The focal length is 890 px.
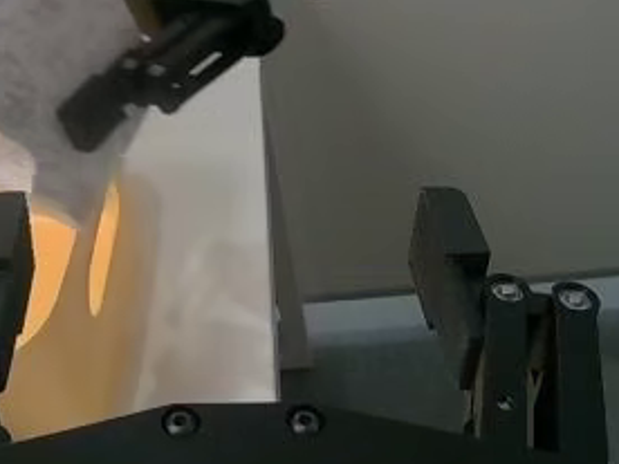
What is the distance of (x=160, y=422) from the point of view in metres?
0.123

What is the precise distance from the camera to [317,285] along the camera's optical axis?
133.1 centimetres

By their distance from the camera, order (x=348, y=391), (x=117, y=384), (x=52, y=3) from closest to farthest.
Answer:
1. (x=52, y=3)
2. (x=117, y=384)
3. (x=348, y=391)

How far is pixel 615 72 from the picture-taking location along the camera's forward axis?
3.511 feet

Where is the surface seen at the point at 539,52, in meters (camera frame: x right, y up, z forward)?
(0.261, 0.207, 1.034)

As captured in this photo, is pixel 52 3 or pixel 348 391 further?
pixel 348 391

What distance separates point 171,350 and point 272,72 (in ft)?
1.811

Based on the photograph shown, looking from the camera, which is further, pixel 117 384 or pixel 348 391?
pixel 348 391

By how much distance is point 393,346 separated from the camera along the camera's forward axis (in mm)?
1447

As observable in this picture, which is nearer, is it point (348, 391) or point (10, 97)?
point (10, 97)

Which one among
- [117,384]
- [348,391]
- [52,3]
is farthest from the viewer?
[348,391]

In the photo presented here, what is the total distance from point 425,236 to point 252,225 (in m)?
0.412

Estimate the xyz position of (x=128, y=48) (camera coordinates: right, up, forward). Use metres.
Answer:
(-0.058, 0.059, 0.278)

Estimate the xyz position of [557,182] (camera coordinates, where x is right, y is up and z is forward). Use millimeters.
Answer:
(320, 68, 1206)

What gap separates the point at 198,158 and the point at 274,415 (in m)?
0.517

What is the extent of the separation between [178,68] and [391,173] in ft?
2.966

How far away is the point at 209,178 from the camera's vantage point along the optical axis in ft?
2.026

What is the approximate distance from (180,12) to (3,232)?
133mm

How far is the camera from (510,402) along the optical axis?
145 mm

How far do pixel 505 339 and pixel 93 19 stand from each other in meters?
0.166

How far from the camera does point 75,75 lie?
0.859 feet

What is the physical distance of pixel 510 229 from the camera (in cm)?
127.1

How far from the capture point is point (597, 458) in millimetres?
137
